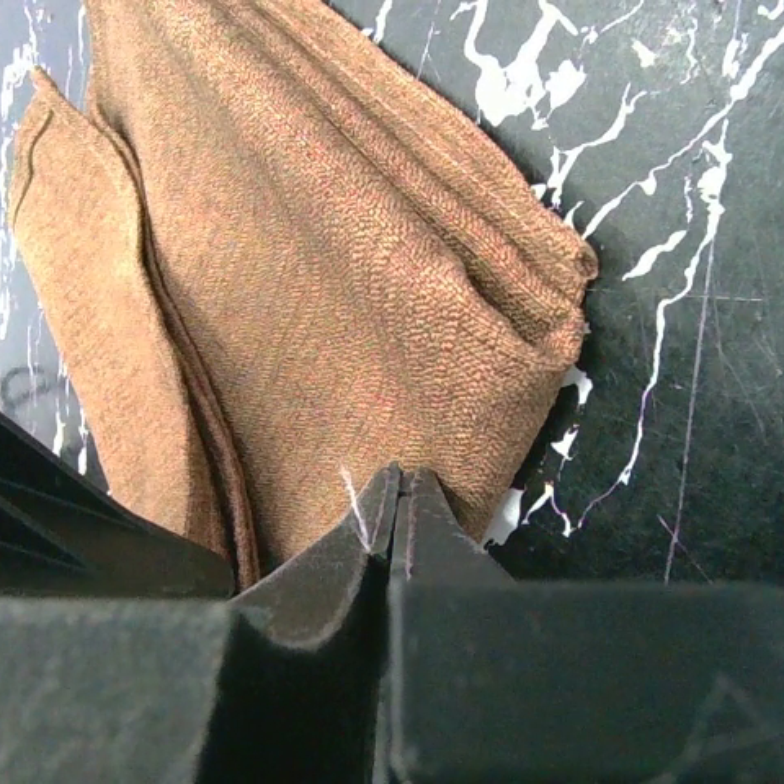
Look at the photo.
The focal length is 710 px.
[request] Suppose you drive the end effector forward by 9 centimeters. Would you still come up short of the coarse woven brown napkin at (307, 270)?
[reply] No.
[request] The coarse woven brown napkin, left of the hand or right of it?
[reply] left
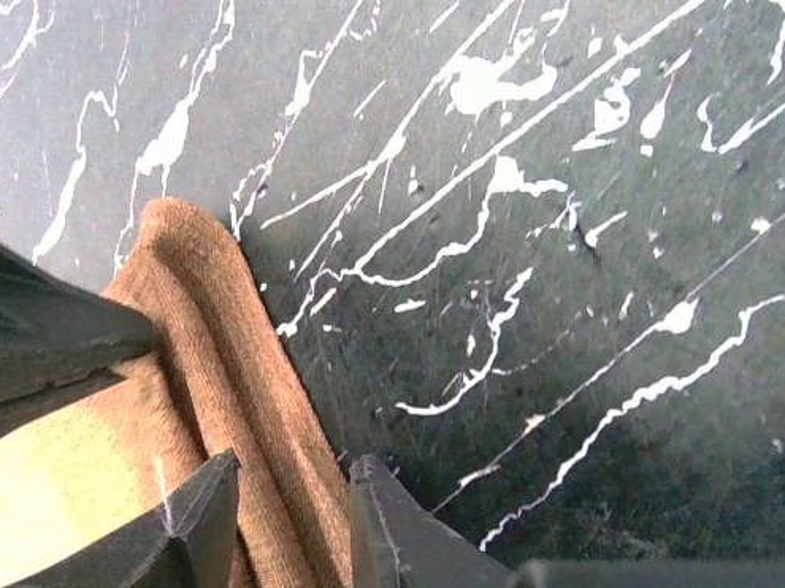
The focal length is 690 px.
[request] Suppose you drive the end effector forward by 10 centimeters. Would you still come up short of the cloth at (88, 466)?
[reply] No.
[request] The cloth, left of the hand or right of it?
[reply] left
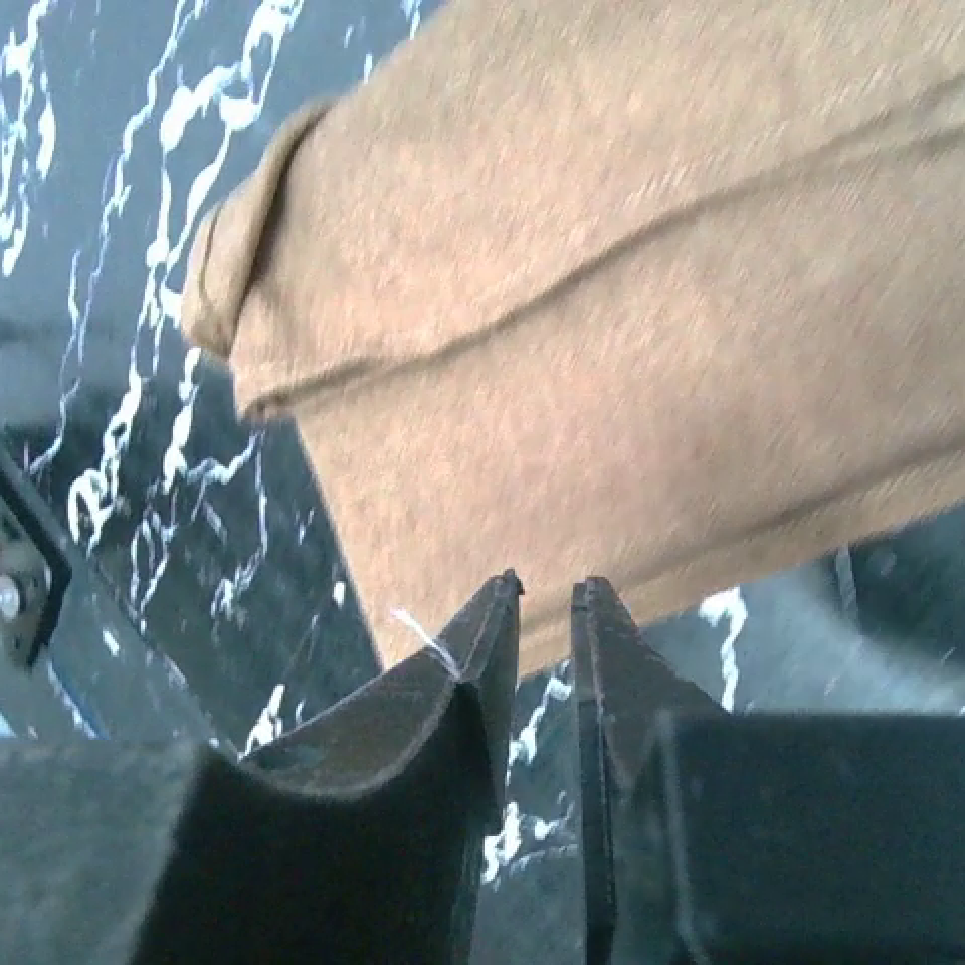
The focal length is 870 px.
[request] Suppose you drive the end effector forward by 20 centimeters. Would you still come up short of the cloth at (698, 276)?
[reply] No.
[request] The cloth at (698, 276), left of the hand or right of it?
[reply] right
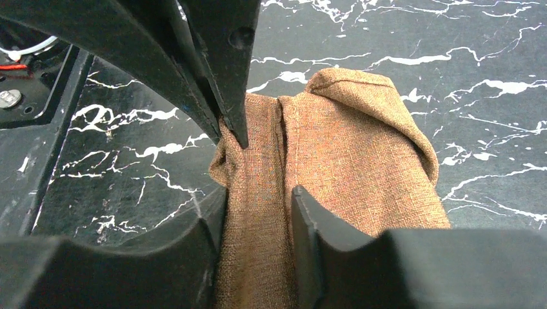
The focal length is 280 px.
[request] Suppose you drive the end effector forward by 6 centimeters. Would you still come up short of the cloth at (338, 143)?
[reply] No.
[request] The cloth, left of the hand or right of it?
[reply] right
